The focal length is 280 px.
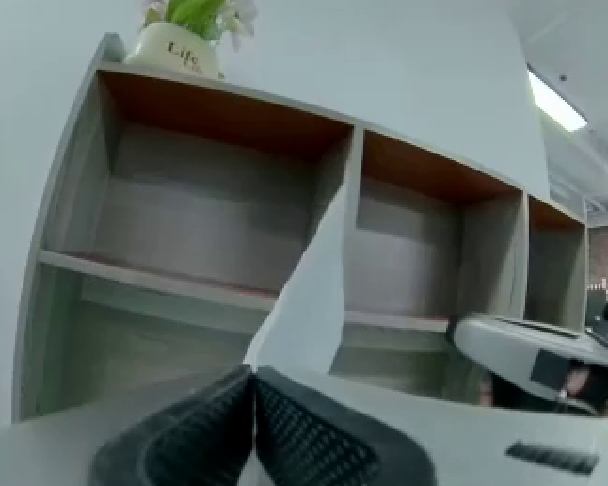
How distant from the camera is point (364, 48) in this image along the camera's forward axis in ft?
1.660

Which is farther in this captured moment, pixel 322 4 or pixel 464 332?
pixel 322 4

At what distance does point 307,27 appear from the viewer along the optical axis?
0.471 m

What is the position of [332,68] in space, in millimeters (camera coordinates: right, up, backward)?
(60, 318, -475)

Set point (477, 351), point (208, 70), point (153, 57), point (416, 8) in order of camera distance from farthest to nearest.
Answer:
1. point (416, 8)
2. point (208, 70)
3. point (153, 57)
4. point (477, 351)

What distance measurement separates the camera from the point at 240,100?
0.940ft

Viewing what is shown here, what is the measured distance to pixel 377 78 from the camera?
505 millimetres

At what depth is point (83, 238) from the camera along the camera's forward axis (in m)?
0.295

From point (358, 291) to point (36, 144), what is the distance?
56.0cm

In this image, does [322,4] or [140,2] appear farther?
[322,4]

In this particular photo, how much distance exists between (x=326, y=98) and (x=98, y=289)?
468 mm

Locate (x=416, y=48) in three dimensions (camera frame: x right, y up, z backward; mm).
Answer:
(269, 431, -555)

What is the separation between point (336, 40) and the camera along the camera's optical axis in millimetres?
487

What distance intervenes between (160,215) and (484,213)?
535 mm

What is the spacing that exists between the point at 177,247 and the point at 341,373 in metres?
0.311

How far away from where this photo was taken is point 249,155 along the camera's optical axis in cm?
40.5

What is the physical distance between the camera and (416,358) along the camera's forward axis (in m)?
0.468

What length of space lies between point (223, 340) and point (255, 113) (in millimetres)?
299

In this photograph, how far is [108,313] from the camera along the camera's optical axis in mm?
321

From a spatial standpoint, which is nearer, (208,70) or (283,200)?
(208,70)

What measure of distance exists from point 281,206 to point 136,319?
26.1 cm

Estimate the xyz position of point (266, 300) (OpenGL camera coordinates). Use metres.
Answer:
(-0.035, -0.055, -0.268)

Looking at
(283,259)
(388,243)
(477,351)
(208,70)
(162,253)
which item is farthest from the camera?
(388,243)
